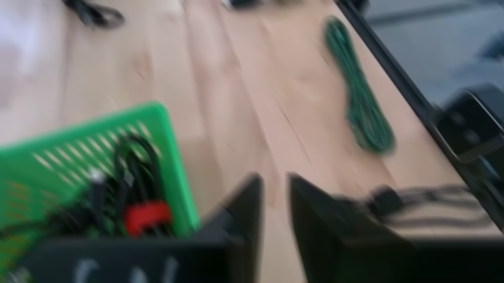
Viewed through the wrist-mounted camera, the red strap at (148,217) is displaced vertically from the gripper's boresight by 4.5 centimeters down.
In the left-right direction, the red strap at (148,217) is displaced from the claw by 7.8 centimeters left.
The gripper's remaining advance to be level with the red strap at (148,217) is 4.1 centimeters.
